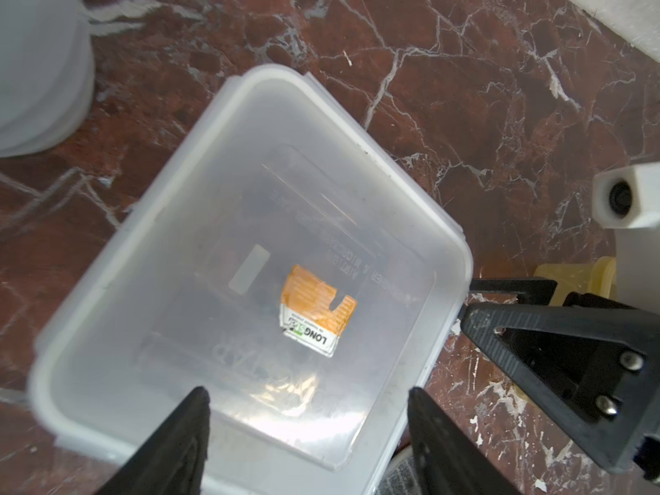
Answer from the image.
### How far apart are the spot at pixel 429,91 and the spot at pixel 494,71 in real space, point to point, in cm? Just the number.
9.5

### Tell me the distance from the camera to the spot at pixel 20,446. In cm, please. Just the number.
14.8

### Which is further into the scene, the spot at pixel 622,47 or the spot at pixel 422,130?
spot at pixel 622,47

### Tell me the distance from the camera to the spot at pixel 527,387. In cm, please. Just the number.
14.2

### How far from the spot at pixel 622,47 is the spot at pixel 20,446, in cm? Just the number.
73.1

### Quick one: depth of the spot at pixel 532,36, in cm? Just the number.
32.7

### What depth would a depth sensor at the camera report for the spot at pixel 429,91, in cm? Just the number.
26.7

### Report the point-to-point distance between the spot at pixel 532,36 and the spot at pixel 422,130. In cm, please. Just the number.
19.6

